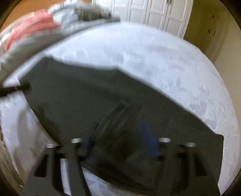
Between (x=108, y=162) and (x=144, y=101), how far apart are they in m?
0.14

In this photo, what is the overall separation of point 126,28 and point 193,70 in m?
0.74

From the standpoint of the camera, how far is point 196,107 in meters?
0.20

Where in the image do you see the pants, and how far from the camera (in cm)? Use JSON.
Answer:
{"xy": [105, 105], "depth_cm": 18.3}

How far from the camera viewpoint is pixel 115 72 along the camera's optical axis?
0.24 m

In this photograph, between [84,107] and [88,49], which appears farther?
[88,49]

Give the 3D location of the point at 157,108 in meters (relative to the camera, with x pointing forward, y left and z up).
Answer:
(0.185, -0.079, -0.022)

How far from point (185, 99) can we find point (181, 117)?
6.8cm

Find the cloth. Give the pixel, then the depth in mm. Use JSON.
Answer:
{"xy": [120, 114], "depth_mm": 173}

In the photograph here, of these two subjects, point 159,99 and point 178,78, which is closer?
point 159,99

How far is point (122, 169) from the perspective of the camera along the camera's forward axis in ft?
0.36

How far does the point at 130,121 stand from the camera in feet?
0.54

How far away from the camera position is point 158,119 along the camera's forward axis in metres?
0.17

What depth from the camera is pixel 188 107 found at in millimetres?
195

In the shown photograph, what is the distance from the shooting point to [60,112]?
16.2 centimetres

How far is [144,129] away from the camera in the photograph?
0.516 feet

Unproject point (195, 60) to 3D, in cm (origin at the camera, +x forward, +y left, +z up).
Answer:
(42.2, -49.7, 24.4)

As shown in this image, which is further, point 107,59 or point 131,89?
point 107,59

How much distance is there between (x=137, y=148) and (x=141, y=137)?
0.072ft
